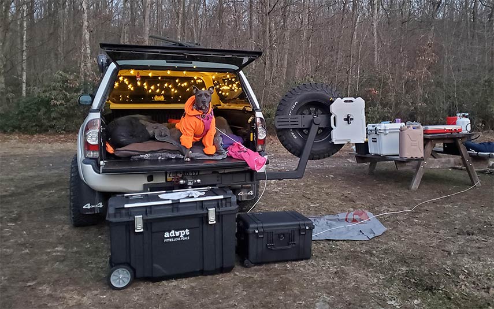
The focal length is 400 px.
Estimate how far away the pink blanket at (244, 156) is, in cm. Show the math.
Edges: (228, 146), (264, 166)
True size ≈ 40.0 cm
Size in pixels = √((264 - 228)² + (166 - 146)²) = 41 px
Distance = focal length × true size / size in pixels = 400 × 40.0 / 41 = 390.2 cm
